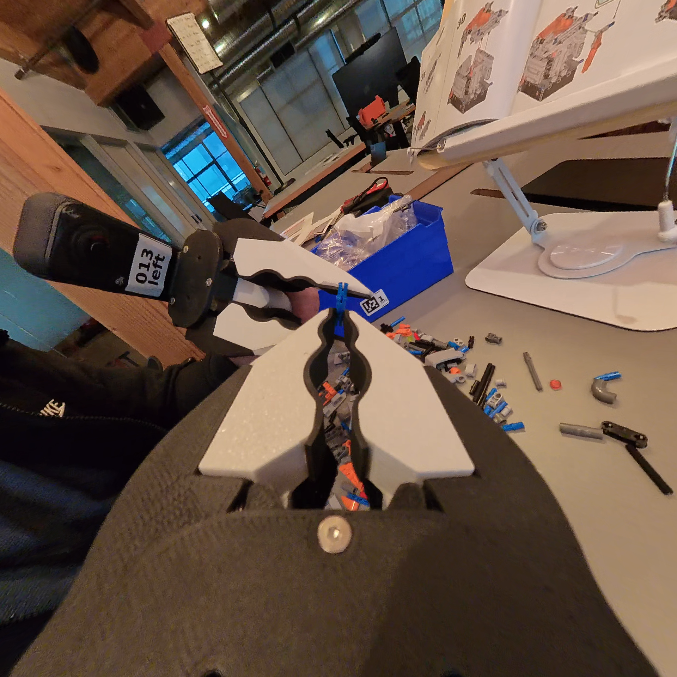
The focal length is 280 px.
**Question:** Could you work out the distance between the point at (224,247) and the point at (358,448)?
(A) 33 centimetres
(B) 18 centimetres
**Answer:** B

**Question:** What depth would a depth sensor at the camera report for the point at (630,12)?
(A) 36 centimetres
(B) 18 centimetres
**Answer:** B

**Question:** Check the photo: how much farther is the point at (224,247) than the point at (358,448)?
(A) 8 centimetres
(B) 30 centimetres
(C) 19 centimetres
(D) 12 centimetres
**Answer:** D

**Question:** In terms of distance to the camera, which is greater: the point at (518,245) or the point at (318,178)?
(A) the point at (518,245)
(B) the point at (318,178)
**Answer:** B

